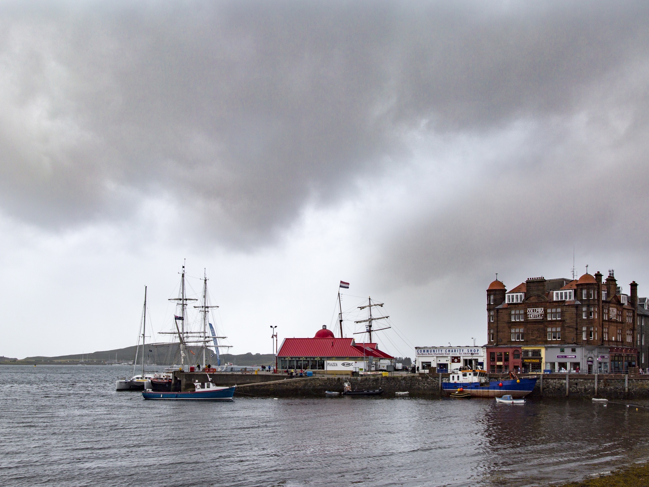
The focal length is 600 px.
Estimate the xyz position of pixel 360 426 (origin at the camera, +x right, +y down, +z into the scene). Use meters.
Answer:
(3.33, 16.88, 55.17)

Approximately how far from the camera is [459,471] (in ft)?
117

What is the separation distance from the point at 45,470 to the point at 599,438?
39767 mm

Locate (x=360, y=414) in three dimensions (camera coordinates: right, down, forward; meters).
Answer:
(3.92, 18.38, 64.20)

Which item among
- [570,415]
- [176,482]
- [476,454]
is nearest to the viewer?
[176,482]

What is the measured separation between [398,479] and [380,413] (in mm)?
31772

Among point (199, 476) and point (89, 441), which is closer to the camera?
point (199, 476)

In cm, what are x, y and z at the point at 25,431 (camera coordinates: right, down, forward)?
(-2760, 1734, 5567)

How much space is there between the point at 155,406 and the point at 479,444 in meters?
48.4

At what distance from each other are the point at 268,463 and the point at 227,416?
27819mm

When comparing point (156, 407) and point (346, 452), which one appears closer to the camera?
point (346, 452)

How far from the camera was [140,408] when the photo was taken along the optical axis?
76.6 meters

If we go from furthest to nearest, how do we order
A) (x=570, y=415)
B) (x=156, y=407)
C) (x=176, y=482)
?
(x=156, y=407) → (x=570, y=415) → (x=176, y=482)

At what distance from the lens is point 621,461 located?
37090mm

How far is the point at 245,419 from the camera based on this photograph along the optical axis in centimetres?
6178

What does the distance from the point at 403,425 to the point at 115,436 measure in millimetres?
25735

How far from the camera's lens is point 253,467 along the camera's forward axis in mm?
37767

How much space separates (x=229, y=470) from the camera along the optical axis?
36783 mm

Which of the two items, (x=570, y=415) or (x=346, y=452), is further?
(x=570, y=415)

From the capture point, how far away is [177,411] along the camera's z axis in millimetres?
71703

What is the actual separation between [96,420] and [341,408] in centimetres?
2702

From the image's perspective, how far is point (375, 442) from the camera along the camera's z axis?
46730mm

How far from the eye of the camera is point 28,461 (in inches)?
1612
